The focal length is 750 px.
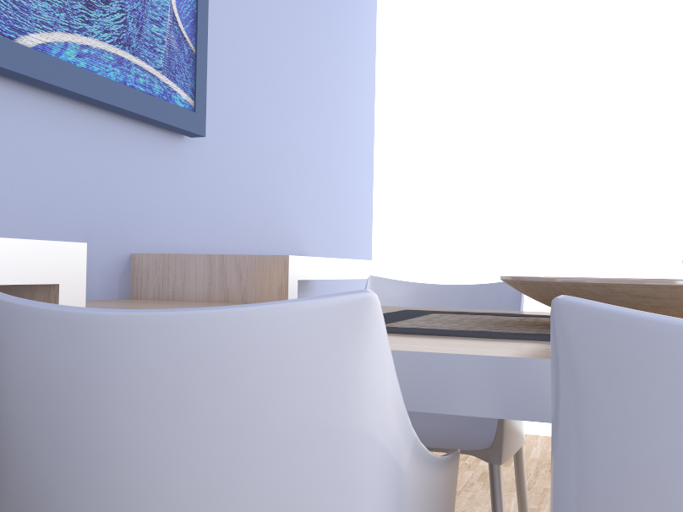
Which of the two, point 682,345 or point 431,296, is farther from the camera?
point 431,296

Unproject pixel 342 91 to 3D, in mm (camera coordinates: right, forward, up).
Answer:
(6, 3579, 783)

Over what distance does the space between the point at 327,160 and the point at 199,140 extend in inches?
44.8

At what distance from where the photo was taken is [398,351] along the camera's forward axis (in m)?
0.84

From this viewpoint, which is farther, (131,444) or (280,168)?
(280,168)

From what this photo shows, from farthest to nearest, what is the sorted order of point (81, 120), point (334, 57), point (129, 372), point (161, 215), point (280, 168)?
point (334, 57), point (280, 168), point (161, 215), point (81, 120), point (129, 372)

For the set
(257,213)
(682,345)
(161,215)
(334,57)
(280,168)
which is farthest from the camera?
(334,57)

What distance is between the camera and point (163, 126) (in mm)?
2068

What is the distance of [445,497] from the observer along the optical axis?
843mm

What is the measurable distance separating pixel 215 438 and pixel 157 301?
4.35 ft

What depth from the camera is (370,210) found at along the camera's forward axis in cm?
402

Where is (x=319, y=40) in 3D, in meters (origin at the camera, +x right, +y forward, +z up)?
(-0.09, 3.29, 0.95)

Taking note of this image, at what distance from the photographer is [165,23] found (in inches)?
79.6

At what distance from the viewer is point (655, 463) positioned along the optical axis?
0.52 metres

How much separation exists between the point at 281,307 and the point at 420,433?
1.36 m

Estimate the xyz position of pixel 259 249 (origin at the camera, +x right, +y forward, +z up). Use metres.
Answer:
(-0.30, 2.74, 0.02)

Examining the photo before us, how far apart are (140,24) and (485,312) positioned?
1127mm

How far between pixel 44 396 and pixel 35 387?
0.5 inches

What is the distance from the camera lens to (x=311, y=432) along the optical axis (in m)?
0.61

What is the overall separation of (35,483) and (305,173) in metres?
2.53

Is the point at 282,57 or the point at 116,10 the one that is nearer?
the point at 116,10

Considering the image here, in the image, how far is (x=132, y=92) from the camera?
1.88 metres

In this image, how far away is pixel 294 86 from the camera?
3033 mm
